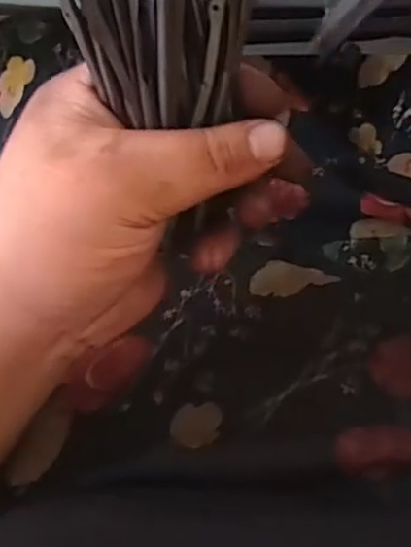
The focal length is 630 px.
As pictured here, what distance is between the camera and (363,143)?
0.404 metres

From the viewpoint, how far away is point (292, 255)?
0.337 meters

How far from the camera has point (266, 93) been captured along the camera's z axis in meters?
0.220

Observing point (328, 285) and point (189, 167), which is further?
point (328, 285)

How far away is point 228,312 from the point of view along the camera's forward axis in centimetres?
30.0

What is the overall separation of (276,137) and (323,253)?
5.69 inches

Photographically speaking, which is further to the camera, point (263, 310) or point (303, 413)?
point (263, 310)

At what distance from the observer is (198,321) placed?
297 millimetres

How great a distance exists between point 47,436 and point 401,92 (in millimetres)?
296

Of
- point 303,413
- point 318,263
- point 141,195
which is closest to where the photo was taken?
point 141,195

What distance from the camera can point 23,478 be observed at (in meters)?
0.280

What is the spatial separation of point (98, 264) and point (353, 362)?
0.125 metres

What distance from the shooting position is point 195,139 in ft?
0.647

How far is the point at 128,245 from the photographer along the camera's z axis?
0.201 meters

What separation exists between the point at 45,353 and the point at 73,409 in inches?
2.62

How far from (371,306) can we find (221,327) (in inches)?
2.72

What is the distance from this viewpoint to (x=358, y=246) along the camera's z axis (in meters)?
0.334

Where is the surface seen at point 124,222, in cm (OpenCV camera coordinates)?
(-2.5, -1.6, 19.5)

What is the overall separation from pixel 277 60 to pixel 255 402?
0.770 ft

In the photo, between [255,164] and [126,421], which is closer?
[255,164]

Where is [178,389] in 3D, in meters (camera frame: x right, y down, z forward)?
(-0.011, 0.047, 0.277)

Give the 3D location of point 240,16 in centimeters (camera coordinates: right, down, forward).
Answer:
(1.2, -8.5, 19.9)

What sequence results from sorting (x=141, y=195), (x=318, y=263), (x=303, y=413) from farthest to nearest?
1. (x=318, y=263)
2. (x=303, y=413)
3. (x=141, y=195)
